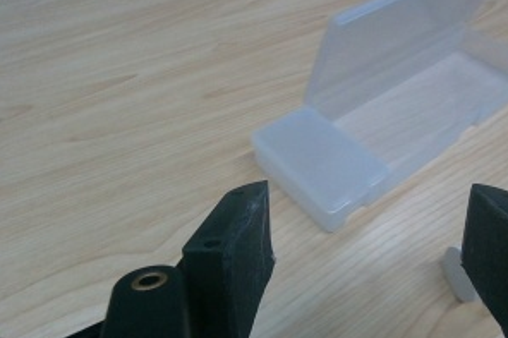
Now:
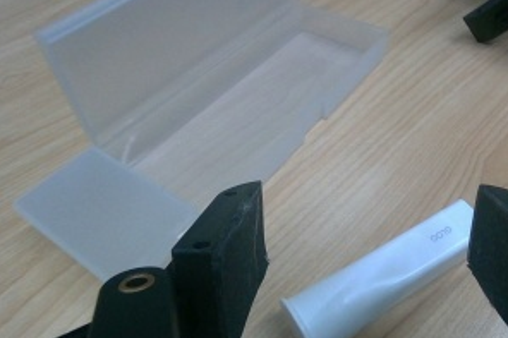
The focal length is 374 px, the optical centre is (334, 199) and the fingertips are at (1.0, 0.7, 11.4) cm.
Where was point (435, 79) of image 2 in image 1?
out of view
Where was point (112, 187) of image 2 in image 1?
[324, 137]
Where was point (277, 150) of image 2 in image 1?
[439, 140]
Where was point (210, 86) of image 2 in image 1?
[384, 80]
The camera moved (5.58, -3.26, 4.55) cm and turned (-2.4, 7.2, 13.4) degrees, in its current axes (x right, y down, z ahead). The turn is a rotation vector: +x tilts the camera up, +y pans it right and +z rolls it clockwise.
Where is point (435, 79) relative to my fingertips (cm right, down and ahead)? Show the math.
In image 1: out of view, so can't triangulate
Depth ≈ 24.1 cm
Right of the camera = (x − centre x) × depth / focal length = (435 − 334) × 24.1 / 374 = 6.5 cm
Down from the camera = (y − centre y) × depth / focal length = (79 − 199) × 24.1 / 374 = -7.7 cm
From the fingertips = (right, down, depth) − fingertips = (6.5, -7.7, 24.1) − (1.0, 0.7, 11.4) = (5.5, -8.4, 12.7) cm
Between the fingers? no
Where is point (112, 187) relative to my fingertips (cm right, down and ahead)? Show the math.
In image 1: (324, 137)
Lens distortion: small
Without the rotation = (324, 137) rotated by (2.4, -7.2, -13.4) degrees = (260, 130)
Disparity in x = 260 − 112 = 148 px
Pixels from centre = 260 − 334 = -74 px
Depth = (focal length × move right − pixels from centre × move ahead) / disparity = (374 × 5.58 − (-74) × 4.55) / 148 = (2086.92 − (-336.7)) / 148 = 2423.62 / 148 = 16.4 cm
Right of the camera = (x − centre x) × depth / focal length = (112 − 334) × 16.4 / 374 = -9.7 cm
Down from the camera = (y − centre y) × depth / focal length = (187 − 199) × 16.4 / 374 = -0.5 cm
From the fingertips = (right, down, depth) − fingertips = (-9.7, -0.5, 16.4) − (1.0, 0.7, 11.4) = (-10.7, -1.2, 5.0) cm
Between the fingers? no
